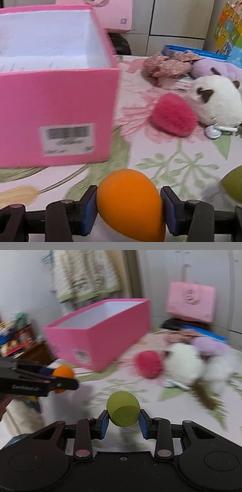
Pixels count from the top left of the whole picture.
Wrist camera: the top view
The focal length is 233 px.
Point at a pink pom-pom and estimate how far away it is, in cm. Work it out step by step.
Pixel: (173, 118)
Edge pixels: (153, 106), (197, 126)
Size in pixels = √((197 - 153)² + (126 - 106)²) = 48 px
True size ≈ 6.1 cm
Depth = focal length · true size / size in pixels = 233 · 6.1 / 48 = 29.6 cm
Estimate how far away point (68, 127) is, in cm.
20.1
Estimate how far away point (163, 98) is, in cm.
28.8
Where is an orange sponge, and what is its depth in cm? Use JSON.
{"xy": [130, 209], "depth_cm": 12.6}
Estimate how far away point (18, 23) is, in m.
0.360
